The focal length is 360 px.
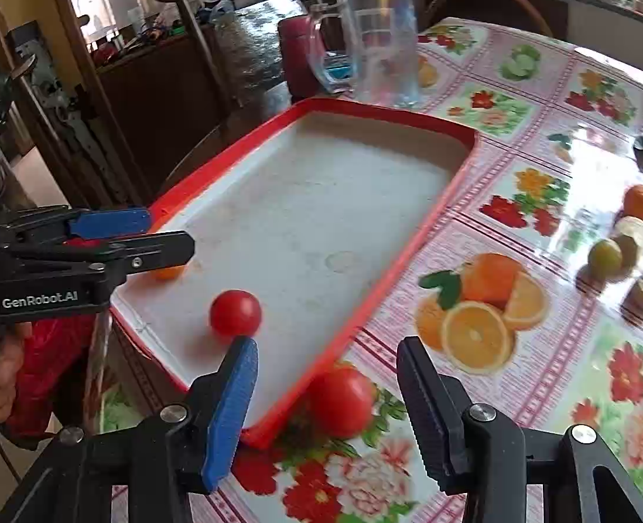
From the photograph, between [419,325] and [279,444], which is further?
[419,325]

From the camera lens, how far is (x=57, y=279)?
113mm

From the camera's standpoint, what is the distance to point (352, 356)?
19.8 cm

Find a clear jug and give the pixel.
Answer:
[377,47]

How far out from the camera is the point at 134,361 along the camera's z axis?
21.6 cm

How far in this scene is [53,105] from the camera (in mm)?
842

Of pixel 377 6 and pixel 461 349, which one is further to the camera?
pixel 377 6

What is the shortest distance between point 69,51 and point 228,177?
1.008 meters

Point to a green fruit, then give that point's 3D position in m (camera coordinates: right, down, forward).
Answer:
(605,254), at (0.189, -0.003, 0.185)

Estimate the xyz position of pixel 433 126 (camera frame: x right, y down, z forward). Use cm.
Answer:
(10.5, -12.6, 31.0)

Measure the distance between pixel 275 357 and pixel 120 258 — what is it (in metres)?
0.103

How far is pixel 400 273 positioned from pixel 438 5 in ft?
6.260

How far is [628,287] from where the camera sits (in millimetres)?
184

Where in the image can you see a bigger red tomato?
[342, 402]

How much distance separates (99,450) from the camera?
0.062 m

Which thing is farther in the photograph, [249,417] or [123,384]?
[123,384]

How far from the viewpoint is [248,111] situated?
549 millimetres

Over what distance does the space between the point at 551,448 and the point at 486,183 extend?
26.0 cm

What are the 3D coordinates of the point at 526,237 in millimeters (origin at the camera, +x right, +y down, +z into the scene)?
(150, -17, 233)

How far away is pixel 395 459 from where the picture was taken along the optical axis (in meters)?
0.154

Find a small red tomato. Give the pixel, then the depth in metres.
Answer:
[235, 312], 0.199 metres

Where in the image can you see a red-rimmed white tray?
[452, 179]
